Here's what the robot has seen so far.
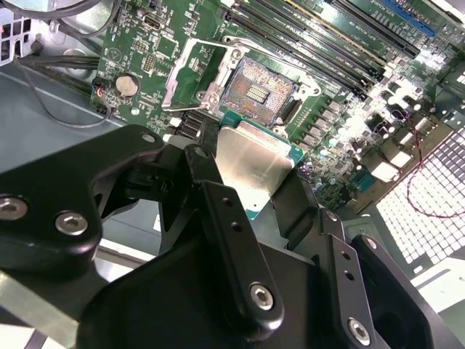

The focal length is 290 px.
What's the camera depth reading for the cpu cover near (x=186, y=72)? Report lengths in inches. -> It's 10.4 in away.
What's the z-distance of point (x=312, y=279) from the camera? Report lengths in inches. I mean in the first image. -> Close to 3.4 in.
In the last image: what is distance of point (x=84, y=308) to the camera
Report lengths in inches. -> Its depth is about 2.3 in.
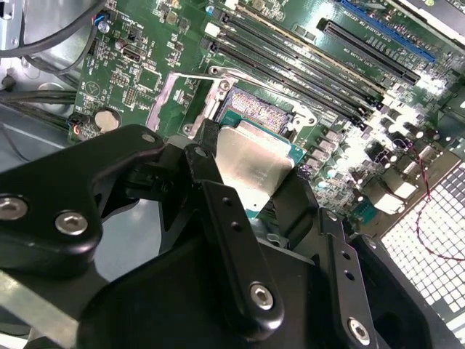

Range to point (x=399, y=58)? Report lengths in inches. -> 8.8 in or so.
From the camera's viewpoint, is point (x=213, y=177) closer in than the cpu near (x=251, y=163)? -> Yep
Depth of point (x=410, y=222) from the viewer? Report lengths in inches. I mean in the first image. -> That's 10.2 in.
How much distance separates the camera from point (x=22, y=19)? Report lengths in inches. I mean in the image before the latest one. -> Close to 9.3 in.
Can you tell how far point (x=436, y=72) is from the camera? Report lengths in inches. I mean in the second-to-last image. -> About 10.1 in from the camera.
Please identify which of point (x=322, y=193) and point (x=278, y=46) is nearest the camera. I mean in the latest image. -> Point (x=278, y=46), it seems.
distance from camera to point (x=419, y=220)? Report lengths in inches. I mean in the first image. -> Its depth is about 9.9 in.
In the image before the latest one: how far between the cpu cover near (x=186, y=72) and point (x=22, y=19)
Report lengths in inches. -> About 5.5 in, straight-line.
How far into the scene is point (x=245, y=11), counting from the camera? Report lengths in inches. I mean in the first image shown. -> 9.1 in.
